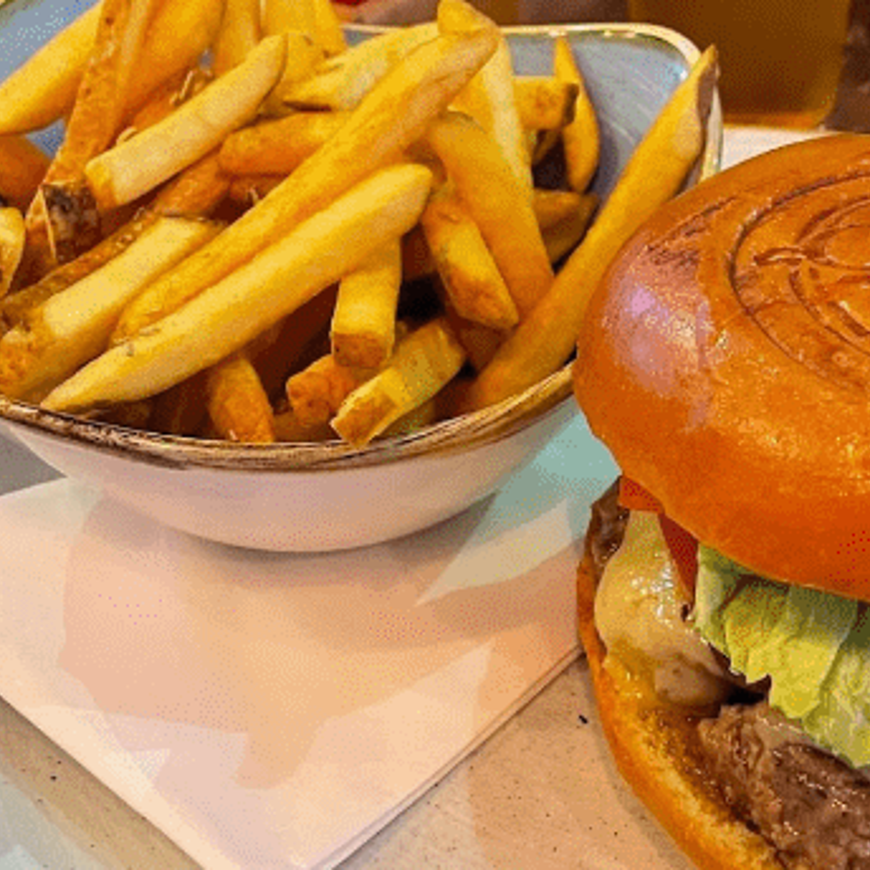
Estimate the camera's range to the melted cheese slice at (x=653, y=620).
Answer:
Approximately 31.0 centimetres.
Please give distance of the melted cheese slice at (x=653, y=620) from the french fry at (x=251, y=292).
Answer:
Approximately 7.7 centimetres.
